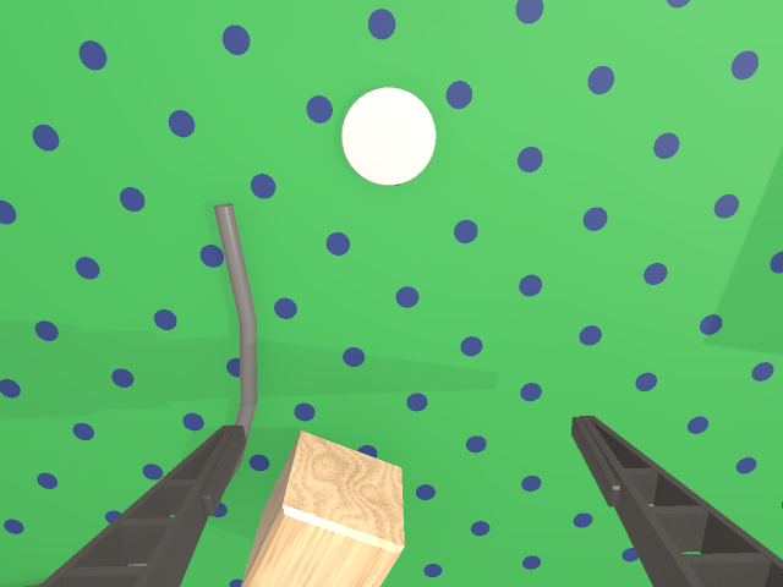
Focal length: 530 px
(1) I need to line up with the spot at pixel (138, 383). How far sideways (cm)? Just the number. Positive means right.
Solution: -7.3
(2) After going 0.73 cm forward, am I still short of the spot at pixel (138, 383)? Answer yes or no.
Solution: yes
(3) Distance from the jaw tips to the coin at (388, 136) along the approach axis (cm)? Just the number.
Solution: 1.6
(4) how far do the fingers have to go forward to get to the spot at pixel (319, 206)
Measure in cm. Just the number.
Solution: 1.8
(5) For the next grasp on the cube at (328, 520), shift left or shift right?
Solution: left
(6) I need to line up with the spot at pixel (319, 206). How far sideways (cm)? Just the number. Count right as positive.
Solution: -2.1
